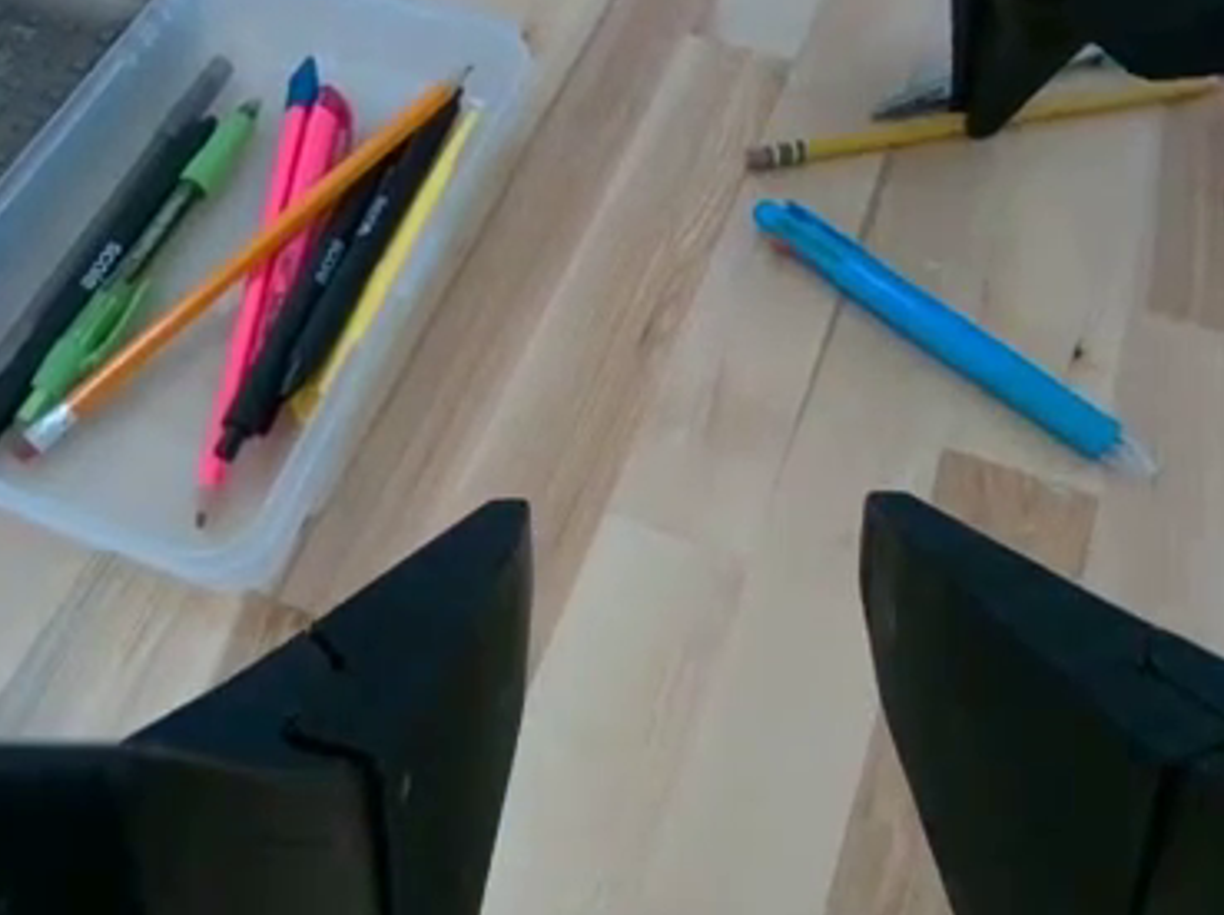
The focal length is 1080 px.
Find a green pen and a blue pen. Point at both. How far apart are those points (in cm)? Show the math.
Green pen: pixel (101, 329), depth ≈ 33.5 cm
Blue pen: pixel (874, 286), depth ≈ 34.5 cm
Difference across the image ≈ 24.4 cm
Depth difference = 34.5 - 33.5 = 1.0 cm
Distance = sqrt(difference across the image^2 + depth difference^2) = sqrt(24.4^2 + 1.0^2) = 24.4 cm
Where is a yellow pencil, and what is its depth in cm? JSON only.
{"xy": [1079, 104], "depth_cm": 39.9}
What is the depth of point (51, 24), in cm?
42.0
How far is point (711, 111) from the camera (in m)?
0.403
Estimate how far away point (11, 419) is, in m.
0.324
